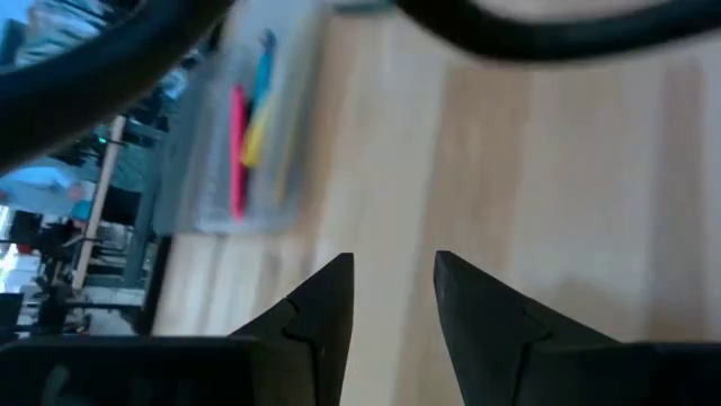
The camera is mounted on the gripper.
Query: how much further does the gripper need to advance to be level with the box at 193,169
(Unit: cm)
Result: ~36 centimetres
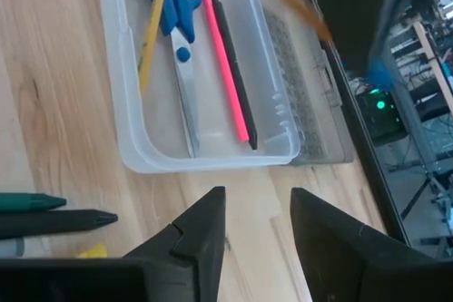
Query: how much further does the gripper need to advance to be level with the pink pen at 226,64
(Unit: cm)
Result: ~16 centimetres
